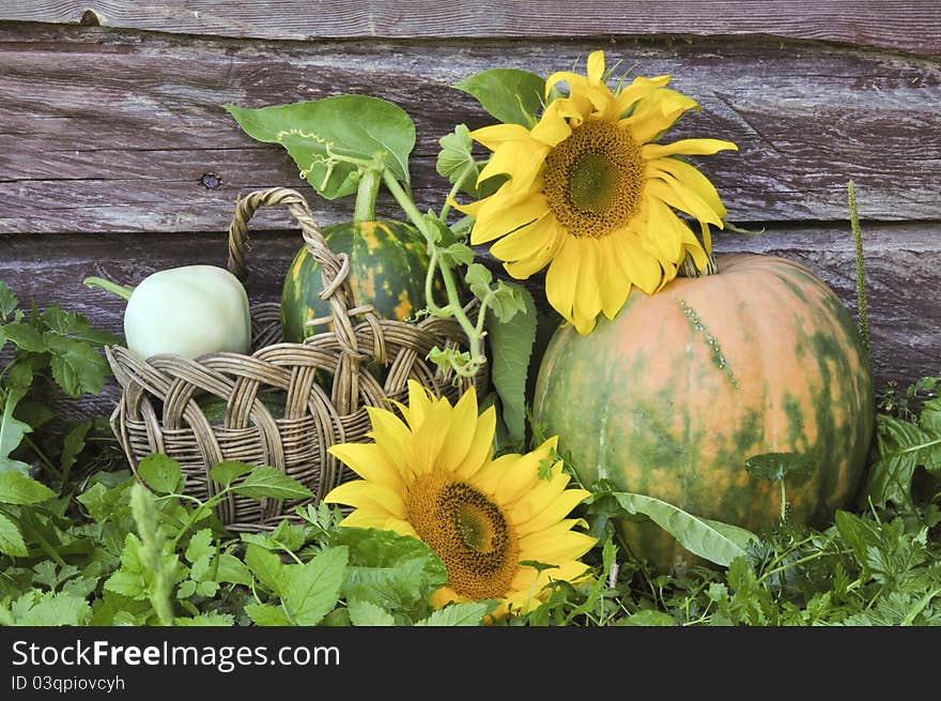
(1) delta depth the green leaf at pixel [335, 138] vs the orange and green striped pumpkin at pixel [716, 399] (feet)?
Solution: About 0.6 feet.
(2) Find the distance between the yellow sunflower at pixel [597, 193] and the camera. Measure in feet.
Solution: It's roughly 4.2 feet from the lens.
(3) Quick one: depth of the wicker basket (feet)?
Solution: Close to 4.0 feet.
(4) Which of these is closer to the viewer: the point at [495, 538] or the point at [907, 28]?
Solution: Going with the point at [495, 538].
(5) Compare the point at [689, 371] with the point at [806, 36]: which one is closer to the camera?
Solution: The point at [689, 371].
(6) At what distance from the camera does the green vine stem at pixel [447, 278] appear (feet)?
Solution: The green vine stem at pixel [447, 278] sits about 4.2 feet away.
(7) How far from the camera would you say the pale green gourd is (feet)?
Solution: Roughly 4.1 feet from the viewpoint.
